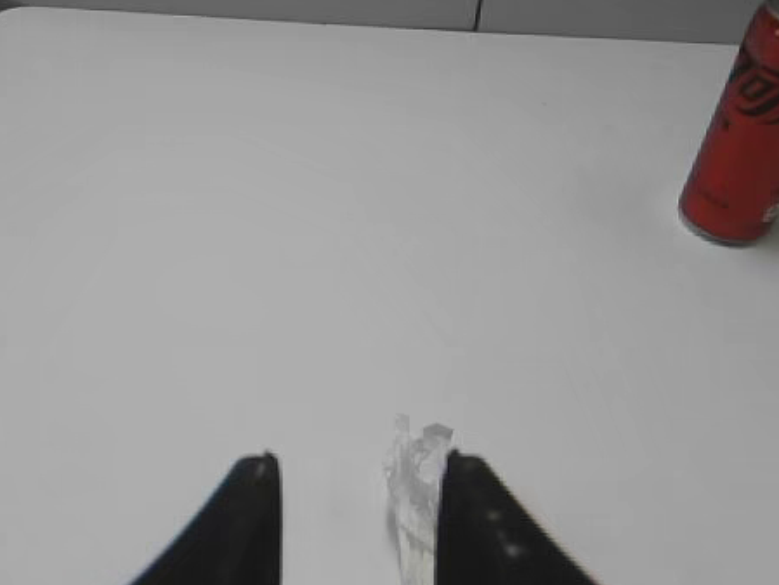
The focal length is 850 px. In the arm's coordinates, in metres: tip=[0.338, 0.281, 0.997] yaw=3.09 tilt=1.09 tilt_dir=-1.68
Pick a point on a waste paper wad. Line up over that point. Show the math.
Waste paper wad: at (418, 547)
Where the gripper would land: below the image
Offset right in the image ≈ 0.054 m
Offset up in the image ≈ 0.113 m
Image right, in the arm's axes = (cos(yaw), sin(yaw)) = (cos(3.09), sin(3.09)) = (-0.999, 0.052)
Image up, in the arm's axes = (-sin(yaw), cos(yaw)) = (-0.052, -0.999)
Move = offset right * image right + offset up * image up = 0.054 * (-0.999, 0.052) + 0.113 * (-0.052, -0.999) = (-0.060, -0.110) m
New position = tip + move = (0.338, 0.281) + (-0.060, -0.110) = (0.278, 0.171) m
Distance to move = sqrt((-0.060)^2 + (-0.110)^2) = 0.125 m
Lined up before the move (within 0.02 m)? 0.125 >= 0.02, so no
